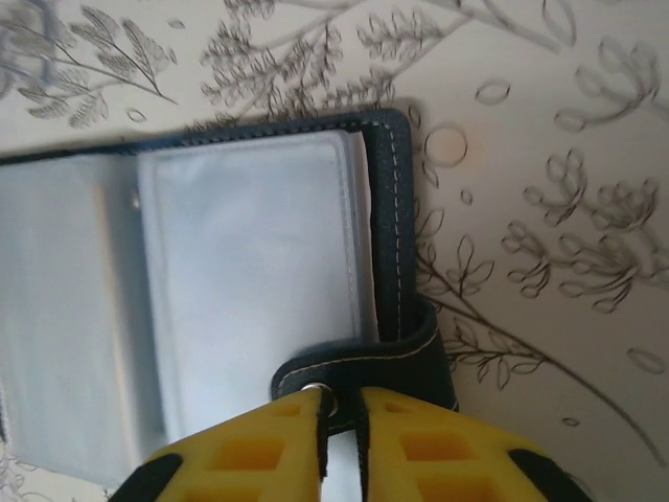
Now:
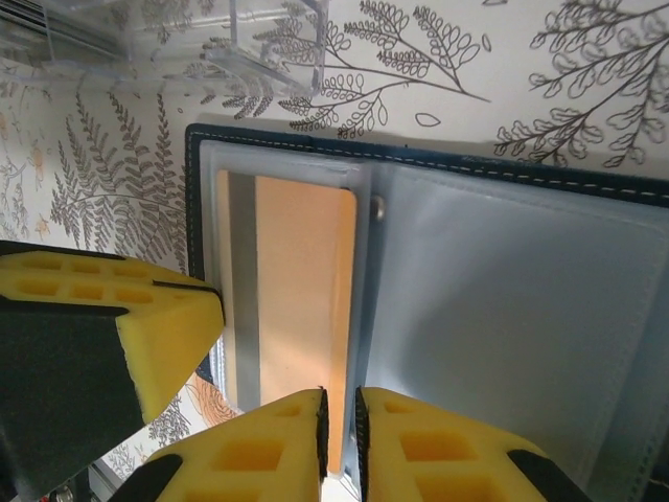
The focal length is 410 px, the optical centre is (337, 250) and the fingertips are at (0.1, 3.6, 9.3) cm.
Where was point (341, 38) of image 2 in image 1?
[69, 36]
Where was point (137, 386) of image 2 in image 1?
out of view
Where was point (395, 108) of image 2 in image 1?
[113, 104]
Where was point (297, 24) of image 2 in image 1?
[28, 17]
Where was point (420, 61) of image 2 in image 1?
[130, 65]
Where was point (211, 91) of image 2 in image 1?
out of view
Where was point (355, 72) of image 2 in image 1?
[81, 69]
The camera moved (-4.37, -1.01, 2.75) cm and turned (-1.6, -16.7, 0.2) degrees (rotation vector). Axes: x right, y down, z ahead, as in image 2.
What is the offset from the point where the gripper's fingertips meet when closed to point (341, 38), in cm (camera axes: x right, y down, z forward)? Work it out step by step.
Match in image 1: (69, 36)
Lens distortion: small
Without the rotation = (69, 36) rotated by (1.6, 16.7, -0.2) degrees = (213, 51)
Disparity in x = 213 - 341 = -128 px
Pixels from centre = 213 - 337 = -124 px
Depth = (focal length · move right - pixels from centre · move ahead) / disparity = (410 · (-4.37) - (-124) · 2.75) / (-128) = (-1791.7 - (-341)) / (-128) = -1450.7 / (-128) = 11.3 cm
Right of the camera = (x - centre x) · depth / focal length = (341 - 337) · 11.3 / 410 = 0.1 cm
Down from the camera = (y - centre y) · depth / focal length = (38 - 250) · 11.3 / 410 = -5.8 cm
Offset = (right, down, depth) - fingertips = (0.1, -5.8, 11.3) - (0.1, 3.6, 9.3) = (0.0, -9.4, 2.0) cm
Would the fingertips close on that exact spot? no
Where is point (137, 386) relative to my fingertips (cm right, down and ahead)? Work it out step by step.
Match in image 1: out of view, so can't triangulate
Depth ≈ 11.2 cm
Right of the camera = (x - centre x) · depth / focal length = (137 - 337) · 11.2 / 410 = -5.5 cm
Down from the camera = (y - centre y) · depth / focal length = (386 - 250) · 11.2 / 410 = 3.7 cm
Offset = (right, down, depth) - fingertips = (-5.5, 3.7, 11.2) - (0.1, 3.6, 9.3) = (-5.6, 0.1, 1.9) cm
Would the fingertips close on that exact spot? no
